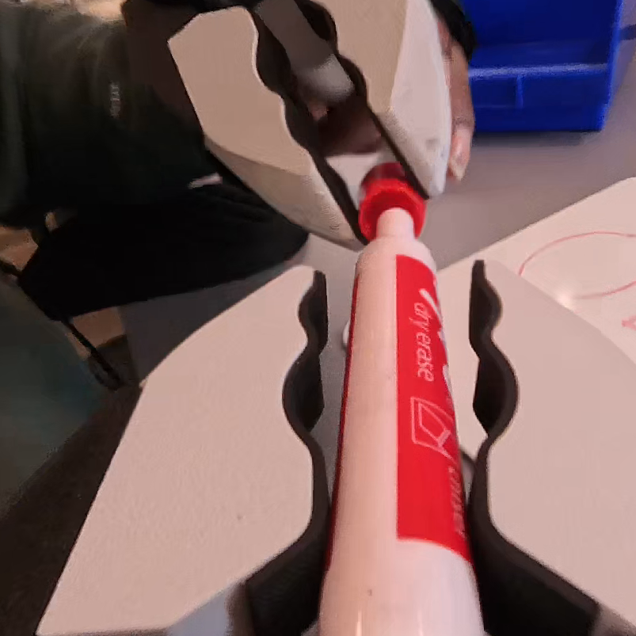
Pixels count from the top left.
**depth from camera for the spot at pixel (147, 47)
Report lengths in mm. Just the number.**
203

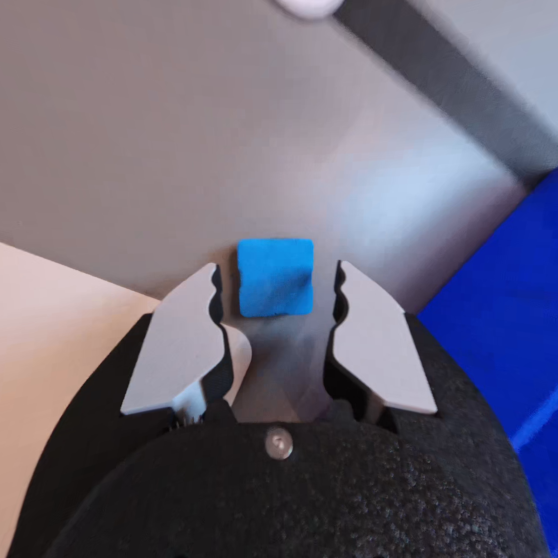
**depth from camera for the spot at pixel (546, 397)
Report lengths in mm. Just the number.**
93

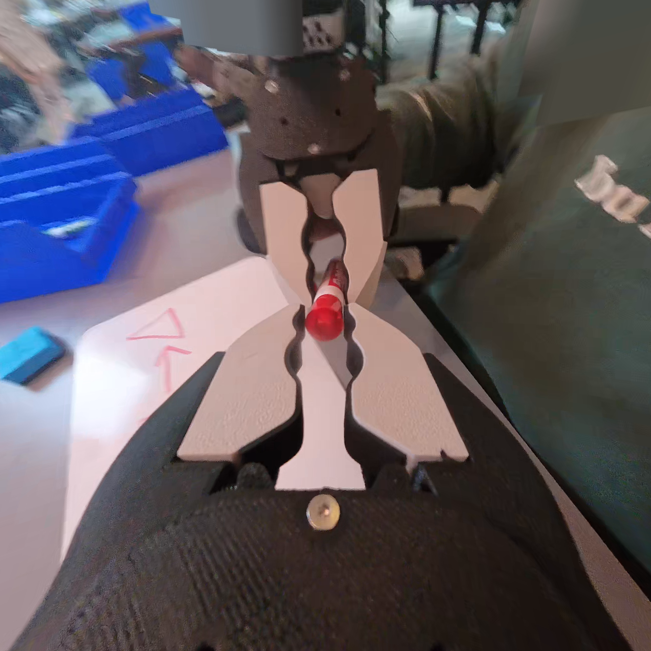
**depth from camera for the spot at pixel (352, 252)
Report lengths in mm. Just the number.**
157

